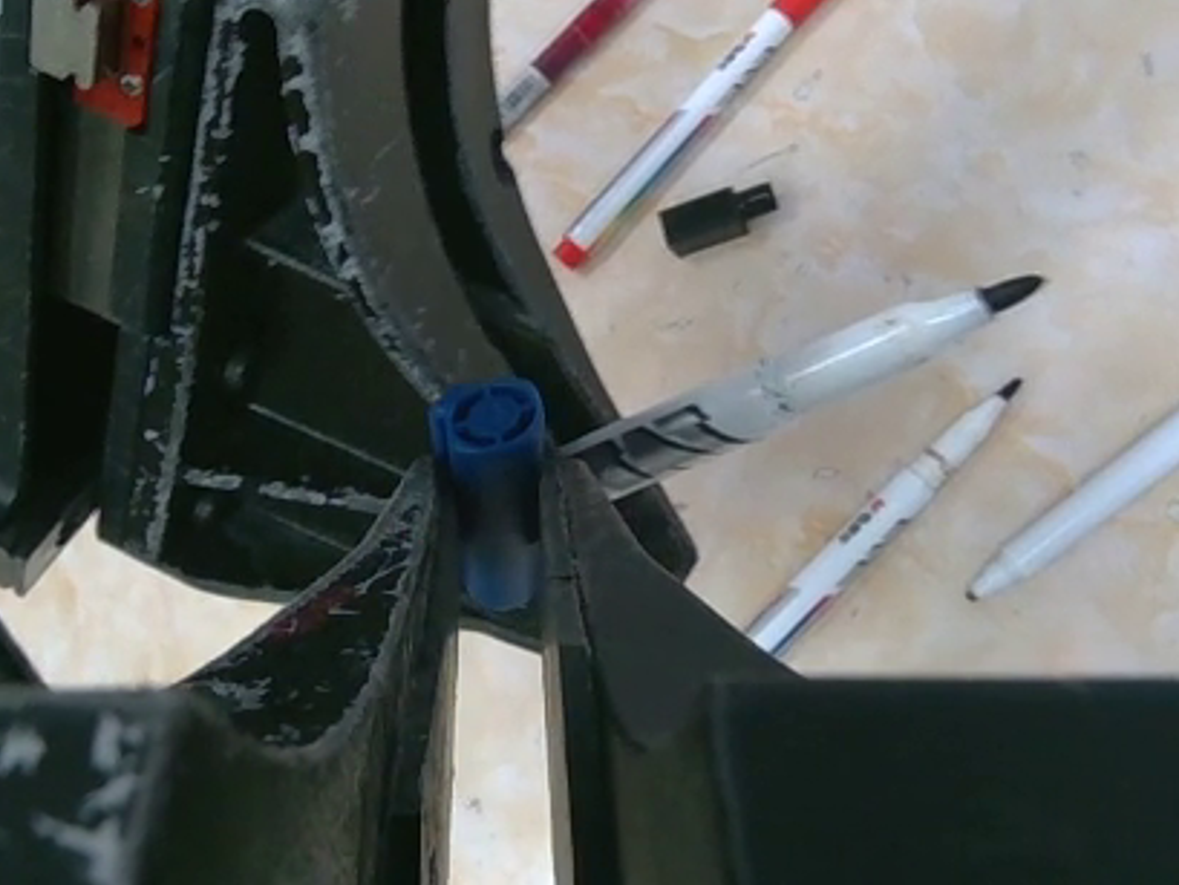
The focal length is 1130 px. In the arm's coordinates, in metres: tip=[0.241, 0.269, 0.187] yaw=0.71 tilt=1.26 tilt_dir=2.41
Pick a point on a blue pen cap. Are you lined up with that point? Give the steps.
Blue pen cap: pixel (491, 422)
Where the gripper would land if lowered straight down: (510, 476)
Error right in the image ~ 0.005 m
Error up in the image ~ 0.002 m
Image right, in the arm's axes = (cos(yaw), sin(yaw)) = (cos(0.71), sin(0.71)) = (0.758, 0.652)
Image up, in the arm's axes = (-sin(yaw), cos(yaw)) = (-0.652, 0.758)
Move = error right * image right + error up * image up = 0.005 * (0.758, 0.652) + 0.002 * (-0.652, 0.758) = (0.002, 0.005) m
Target = tip + move = (0.241, 0.269) + (0.002, 0.005) = (0.243, 0.274) m
Length of the move = sqrt(0.002**2 + 0.005**2) = 0.005 m
Lined up (within 0.02 m)? 0.005 < 0.02, so yes
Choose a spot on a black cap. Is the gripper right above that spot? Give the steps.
Black cap: pixel (707, 220)
Where the gripper would land if lowered straight down: (510, 476)
Error right in the image ~ -0.008 m, ignoring height (the point only appears right of the landing spot because of the viewpoint)
Error up in the image ~ 0.109 m
Image right, in the arm's axes = (cos(yaw), sin(yaw)) = (cos(0.71), sin(0.71)) = (0.758, 0.652)
Image up, in the arm's axes = (-sin(yaw), cos(yaw)) = (-0.652, 0.758)
Move = error right * image right + error up * image up = -0.008 * (0.758, 0.652) + 0.109 * (-0.652, 0.758) = (-0.077, 0.077) m
Target = tip + move = (0.241, 0.269) + (-0.077, 0.077) = (0.164, 0.346) m
Length of the move = sqrt((-0.077)**2 + 0.077**2) = 0.109 m
Lined up (within 0.02 m)? 0.109 >= 0.02, so no
